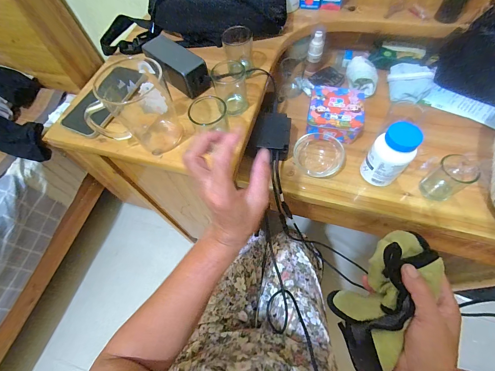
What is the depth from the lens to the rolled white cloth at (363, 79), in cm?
52.5
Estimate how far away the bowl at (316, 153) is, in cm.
45.6
